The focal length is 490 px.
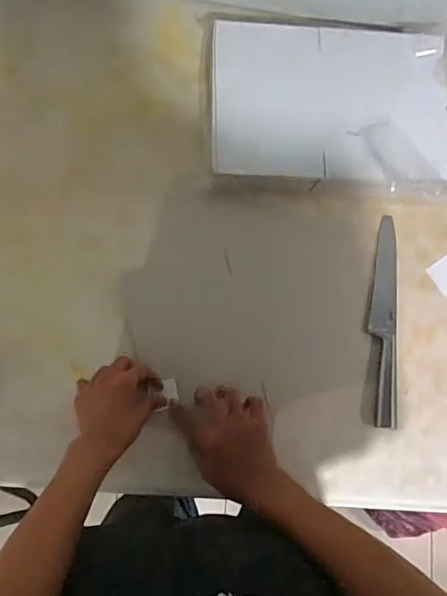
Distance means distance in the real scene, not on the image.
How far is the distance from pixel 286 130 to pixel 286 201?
0.101 meters

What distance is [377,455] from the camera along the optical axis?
671 mm

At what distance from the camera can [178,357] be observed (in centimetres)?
67.9

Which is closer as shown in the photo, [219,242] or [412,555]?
[219,242]

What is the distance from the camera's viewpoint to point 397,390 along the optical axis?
700mm

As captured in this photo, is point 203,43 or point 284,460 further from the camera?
point 203,43

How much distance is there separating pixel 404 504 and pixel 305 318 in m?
0.287

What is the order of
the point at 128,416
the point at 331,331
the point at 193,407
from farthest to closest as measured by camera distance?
the point at 331,331 → the point at 193,407 → the point at 128,416

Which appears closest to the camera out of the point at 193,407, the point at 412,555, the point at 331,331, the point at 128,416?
the point at 128,416

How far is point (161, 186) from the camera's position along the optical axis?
0.706m

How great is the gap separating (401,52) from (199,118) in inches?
12.34

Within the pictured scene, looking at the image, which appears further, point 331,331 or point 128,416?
point 331,331

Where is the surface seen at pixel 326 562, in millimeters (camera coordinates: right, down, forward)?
(105, 269, 485)

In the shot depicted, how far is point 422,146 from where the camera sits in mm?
737

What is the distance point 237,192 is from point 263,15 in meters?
0.320

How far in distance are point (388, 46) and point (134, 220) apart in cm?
45.6

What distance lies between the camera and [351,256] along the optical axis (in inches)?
28.89

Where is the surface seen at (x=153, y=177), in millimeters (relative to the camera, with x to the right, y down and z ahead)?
(-100, -171, 705)

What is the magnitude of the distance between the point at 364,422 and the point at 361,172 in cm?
35.9

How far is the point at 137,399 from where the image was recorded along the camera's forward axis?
1.895 ft

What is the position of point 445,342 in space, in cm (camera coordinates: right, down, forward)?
(32.9, 6.6, 73.1)

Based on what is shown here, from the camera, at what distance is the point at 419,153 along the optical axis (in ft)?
2.409

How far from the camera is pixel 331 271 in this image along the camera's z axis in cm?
72.5
